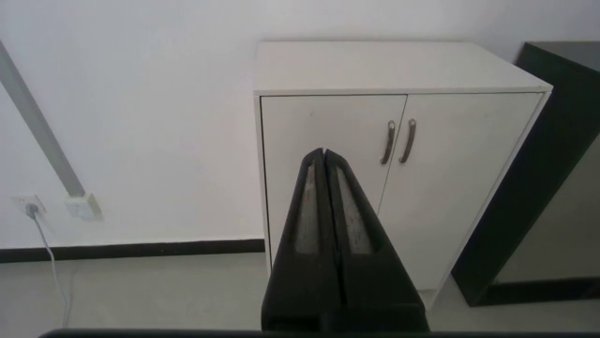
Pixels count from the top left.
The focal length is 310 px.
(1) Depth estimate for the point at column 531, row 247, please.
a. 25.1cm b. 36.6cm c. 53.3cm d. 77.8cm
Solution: d
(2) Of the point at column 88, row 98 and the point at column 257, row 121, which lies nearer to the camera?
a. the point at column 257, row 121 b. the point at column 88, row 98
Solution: a
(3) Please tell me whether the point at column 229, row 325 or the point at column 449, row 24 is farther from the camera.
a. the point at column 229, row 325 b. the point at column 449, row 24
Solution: a
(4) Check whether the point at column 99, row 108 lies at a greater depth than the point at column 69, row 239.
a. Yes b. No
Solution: b
